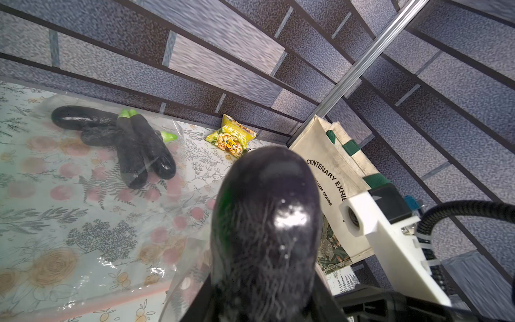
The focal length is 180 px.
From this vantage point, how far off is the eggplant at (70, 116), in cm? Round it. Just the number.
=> 32
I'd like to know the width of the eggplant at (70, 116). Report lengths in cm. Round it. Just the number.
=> 4
